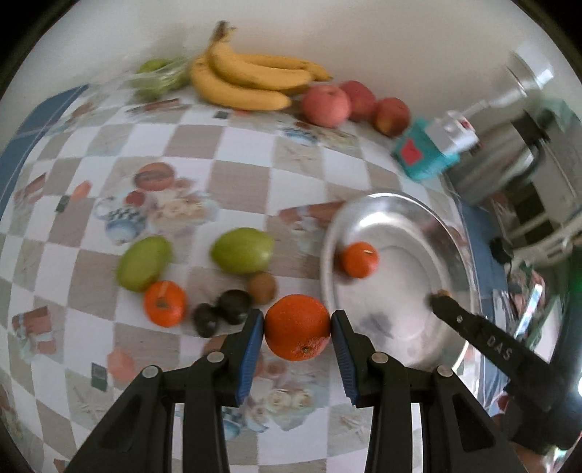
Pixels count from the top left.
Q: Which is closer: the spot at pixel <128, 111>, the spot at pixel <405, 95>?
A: The spot at pixel <128, 111>
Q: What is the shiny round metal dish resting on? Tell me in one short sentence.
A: The metal dish is resting on a checked, patterned tablecloth.
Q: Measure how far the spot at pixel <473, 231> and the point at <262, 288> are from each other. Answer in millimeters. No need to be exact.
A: About 424 mm
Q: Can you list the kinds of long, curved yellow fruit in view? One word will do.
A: Bananas
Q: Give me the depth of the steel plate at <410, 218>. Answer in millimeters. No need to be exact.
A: About 261 mm
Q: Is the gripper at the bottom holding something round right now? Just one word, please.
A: Yes
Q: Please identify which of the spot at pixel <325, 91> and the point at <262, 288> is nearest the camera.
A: The point at <262, 288>
